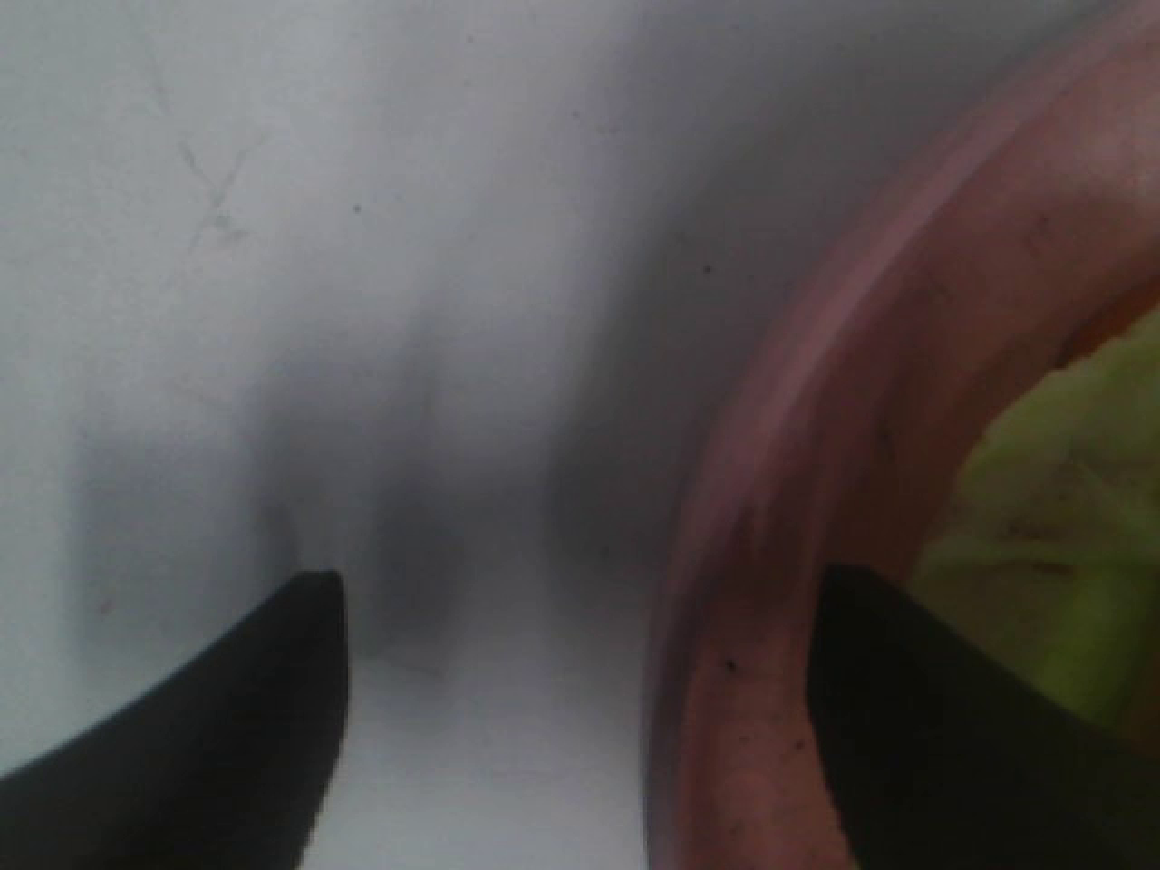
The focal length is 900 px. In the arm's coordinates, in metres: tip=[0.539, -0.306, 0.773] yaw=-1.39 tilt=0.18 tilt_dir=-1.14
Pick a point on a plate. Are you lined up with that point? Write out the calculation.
Plate: pixel (782, 544)
Going straight down, the gripper lands at: (561, 578)
Error right in the picture ≈ 0.031 m
Error up in the picture ≈ 0.007 m
Picture right, in the arm's axes = (cos(yaw), sin(yaw)) = (cos(-1.39), sin(-1.39)) = (0.180, -0.984)
Picture up, in the arm's axes = (-sin(yaw), cos(yaw)) = (0.984, 0.180)
Move = error right * picture right + error up * picture up = 0.031 * (0.180, -0.984) + 0.007 * (0.984, 0.180) = (0.012, -0.029) m
New position = tip + move = (0.539, -0.306) + (0.012, -0.029) = (0.551, -0.335) m
Length of the move = sqrt(0.012^2 + (-0.029)^2) = 0.031 m
Lined up (within 0.02 m)? 0.031 >= 0.02, so no
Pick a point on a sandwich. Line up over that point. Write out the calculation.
Sandwich: pixel (1070, 544)
Going straight down, the gripper lands at: (561, 578)
Error right in the picture ≈ 0.062 m
Error up in the picture ≈ 0.013 m
Picture right, in the arm's axes = (cos(yaw), sin(yaw)) = (cos(-1.39), sin(-1.39)) = (0.180, -0.984)
Picture up, in the arm's axes = (-sin(yaw), cos(yaw)) = (0.984, 0.180)
Move = error right * picture right + error up * picture up = 0.062 * (0.180, -0.984) + 0.013 * (0.984, 0.180) = (0.024, -0.059) m
New position = tip + move = (0.539, -0.306) + (0.024, -0.059) = (0.563, -0.365) m
Length of the move = sqrt(0.024^2 + (-0.059)^2) = 0.064 m
Lined up before the move (within 0.02 m)? 0.064 >= 0.02, so no
